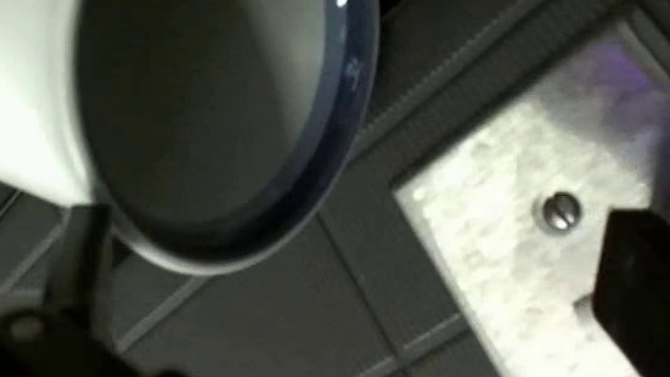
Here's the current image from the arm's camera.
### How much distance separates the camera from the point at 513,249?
19.8 cm

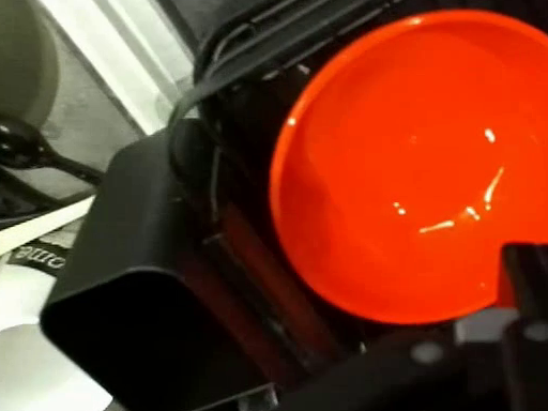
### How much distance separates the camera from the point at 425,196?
36.7 cm

